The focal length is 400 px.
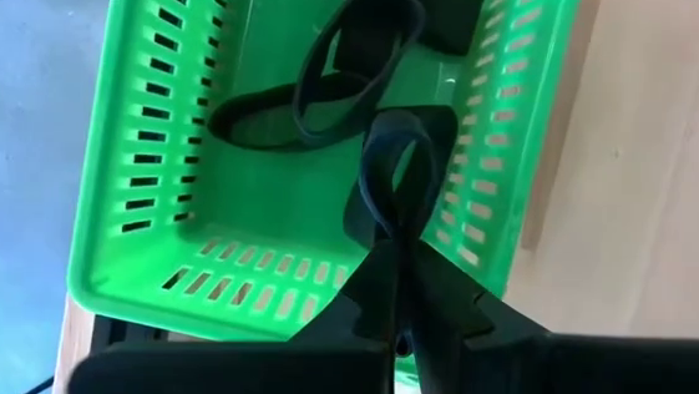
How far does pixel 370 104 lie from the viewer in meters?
0.12

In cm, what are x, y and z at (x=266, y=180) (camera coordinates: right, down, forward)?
(-3.2, -0.6, 15.5)

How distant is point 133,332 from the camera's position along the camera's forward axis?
0.507 feet

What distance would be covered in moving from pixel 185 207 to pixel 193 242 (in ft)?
0.04

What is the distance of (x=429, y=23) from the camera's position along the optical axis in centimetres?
12.7

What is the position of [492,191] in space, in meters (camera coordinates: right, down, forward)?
(0.039, -0.002, 0.107)

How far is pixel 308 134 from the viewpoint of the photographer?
0.407ft

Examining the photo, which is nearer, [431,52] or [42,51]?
[431,52]

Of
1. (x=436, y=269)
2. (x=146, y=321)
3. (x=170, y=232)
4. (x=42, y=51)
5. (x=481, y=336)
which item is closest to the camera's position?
(x=481, y=336)

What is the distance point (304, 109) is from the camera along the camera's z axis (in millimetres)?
130

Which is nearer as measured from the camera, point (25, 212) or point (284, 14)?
point (284, 14)

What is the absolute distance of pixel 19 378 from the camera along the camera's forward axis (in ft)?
2.54

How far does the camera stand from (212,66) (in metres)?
0.14

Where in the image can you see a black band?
[391,175]

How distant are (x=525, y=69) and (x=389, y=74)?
0.121 feet

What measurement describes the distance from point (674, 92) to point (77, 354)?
0.813ft

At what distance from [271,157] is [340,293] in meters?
0.09

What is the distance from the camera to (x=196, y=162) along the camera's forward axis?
149 mm
